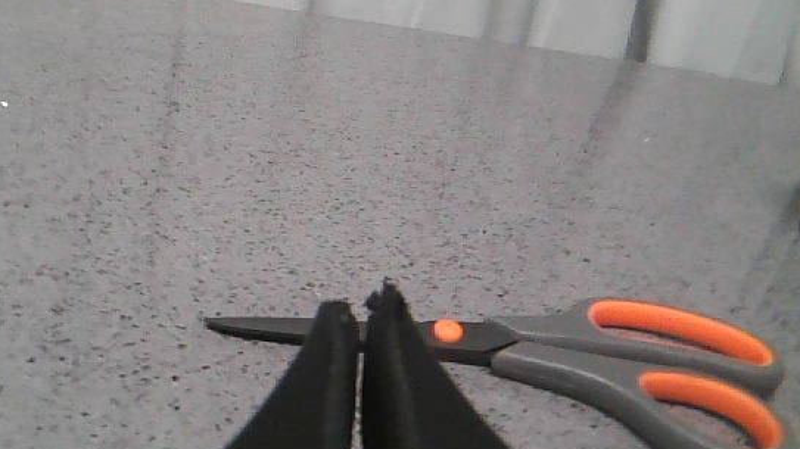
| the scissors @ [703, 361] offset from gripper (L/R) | 12 centimetres right |
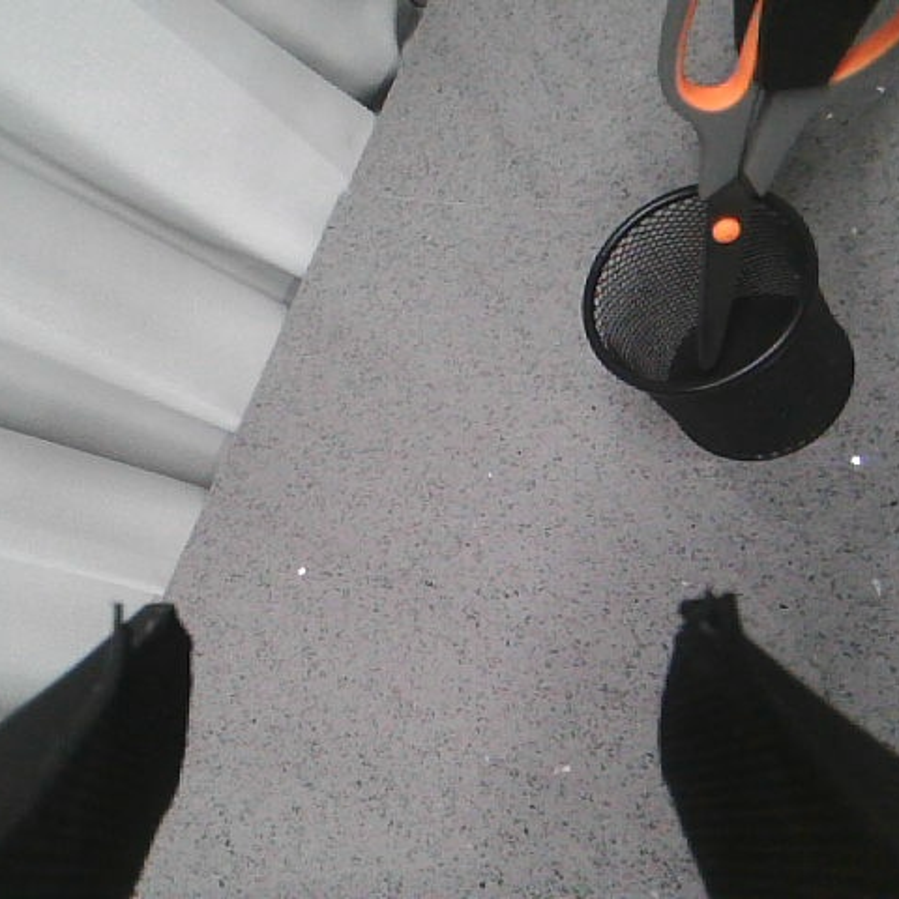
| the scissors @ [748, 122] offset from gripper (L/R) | 11 centimetres right |
